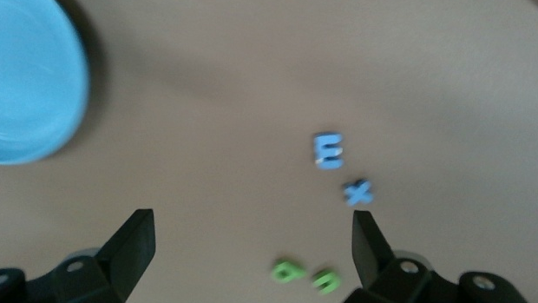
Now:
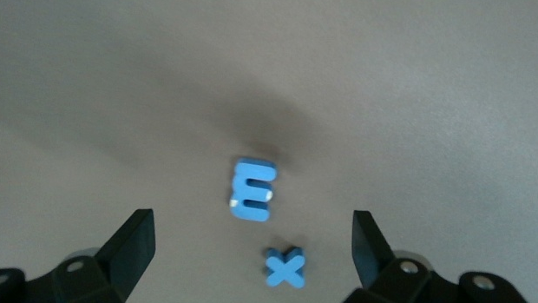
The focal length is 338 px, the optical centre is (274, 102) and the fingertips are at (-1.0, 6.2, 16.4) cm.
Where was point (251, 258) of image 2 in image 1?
[333, 192]
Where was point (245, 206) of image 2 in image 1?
[324, 162]
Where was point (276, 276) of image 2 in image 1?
[352, 200]
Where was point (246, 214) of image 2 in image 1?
[325, 166]
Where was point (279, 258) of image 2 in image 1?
[352, 187]
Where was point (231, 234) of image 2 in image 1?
[317, 180]
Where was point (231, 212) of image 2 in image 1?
[315, 167]
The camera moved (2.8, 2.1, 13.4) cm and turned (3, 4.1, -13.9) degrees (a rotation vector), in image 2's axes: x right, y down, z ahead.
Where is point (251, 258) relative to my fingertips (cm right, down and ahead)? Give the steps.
Match in image 1: (333, 192)
Lens distortion: small
Without the rotation = (333, 192) rotated by (-3, -4.1, 13.9) degrees = (284, 219)
Shift in y = 219 − 258 = -39 px
Pixels from centre = 219 − 102 = 117 px
Depth = (focal length × move down − pixels from centre × move ahead) / shift = (338 × 2.1 − 117 × 13.4) / (-39) = (709.8 − 1567.8) / (-39) = -858 / (-39) = 22.0 cm
Right of the camera = (x − centre x) × depth / focal length = (251 − 274) × 22.0 / 338 = -1.5 cm
Down from the camera = (y − centre y) × depth / focal length = (258 − 102) × 22.0 / 338 = 10.2 cm
From the fingertips = (right, down, depth) − fingertips = (-1.5, 10.2, 22.0) − (-1.0, 6.2, 16.4) = (-0.5, 4.0, 5.6) cm
Between the fingers? no
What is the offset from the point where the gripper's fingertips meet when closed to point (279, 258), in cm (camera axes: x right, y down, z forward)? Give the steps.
Match in image 1: (352, 187)
Lens distortion: small
Without the rotation = (352, 187) rotated by (-3, -4.1, 13.9) degrees = (303, 218)
Shift in y = 218 − 258 = -40 px
Pixels from centre = 218 − 102 = 116 px
Depth = (focal length × move down − pixels from centre × move ahead) / shift = (338 × 2.1 − 116 × 13.4) / (-40) = (709.8 − 1554.4) / (-40) = -844.6 / (-40) = 21.1 cm
Right of the camera = (x − centre x) × depth / focal length = (279 − 274) × 21.1 / 338 = 0.3 cm
Down from the camera = (y − centre y) × depth / focal length = (258 − 102) × 21.1 / 338 = 9.7 cm
From the fingertips = (right, down, depth) − fingertips = (0.3, 9.7, 21.1) − (-1.0, 6.2, 16.4) = (1.3, 3.5, 4.7) cm
Between the fingers? no
